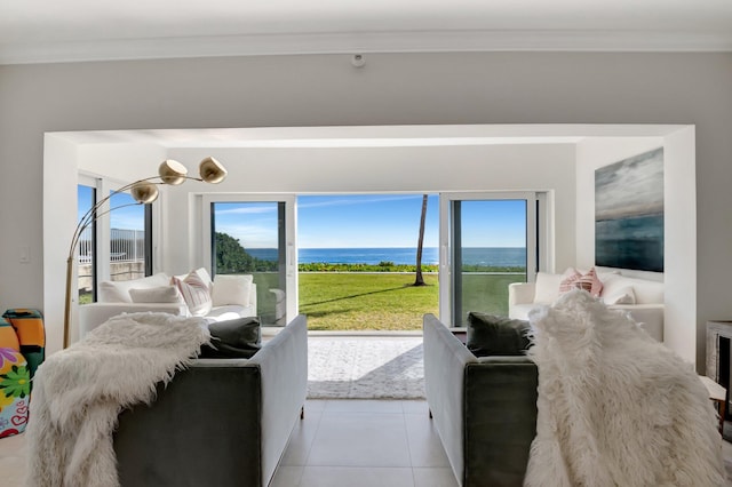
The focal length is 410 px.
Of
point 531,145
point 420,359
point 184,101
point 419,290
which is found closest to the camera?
point 184,101

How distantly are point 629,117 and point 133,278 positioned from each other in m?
5.12

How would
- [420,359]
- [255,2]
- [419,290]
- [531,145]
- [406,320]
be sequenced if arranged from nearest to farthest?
1. [255,2]
2. [420,359]
3. [531,145]
4. [406,320]
5. [419,290]

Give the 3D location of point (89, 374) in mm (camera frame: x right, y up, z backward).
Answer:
(-1062, -503, -1568)

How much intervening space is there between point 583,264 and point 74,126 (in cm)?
527

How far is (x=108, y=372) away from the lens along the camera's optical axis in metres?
1.57

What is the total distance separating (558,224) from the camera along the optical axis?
5137mm

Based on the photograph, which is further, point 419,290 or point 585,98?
point 419,290

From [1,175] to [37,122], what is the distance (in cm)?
46

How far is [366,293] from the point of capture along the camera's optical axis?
1113cm

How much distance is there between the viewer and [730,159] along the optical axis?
2826 mm

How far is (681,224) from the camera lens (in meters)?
2.92

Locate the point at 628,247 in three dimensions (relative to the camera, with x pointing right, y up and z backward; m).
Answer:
(2.59, -0.04, -4.02)

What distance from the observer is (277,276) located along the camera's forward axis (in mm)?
5402

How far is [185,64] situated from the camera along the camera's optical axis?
9.58 feet

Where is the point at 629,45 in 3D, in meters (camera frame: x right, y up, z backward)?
(1.81, 1.36, -2.79)

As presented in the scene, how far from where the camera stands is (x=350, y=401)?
3.11m

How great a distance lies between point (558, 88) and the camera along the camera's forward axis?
2828 mm

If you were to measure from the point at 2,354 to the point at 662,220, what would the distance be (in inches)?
199

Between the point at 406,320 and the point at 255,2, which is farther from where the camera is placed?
the point at 406,320

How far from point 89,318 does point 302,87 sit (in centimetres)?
262

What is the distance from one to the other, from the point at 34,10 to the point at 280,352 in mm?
2595
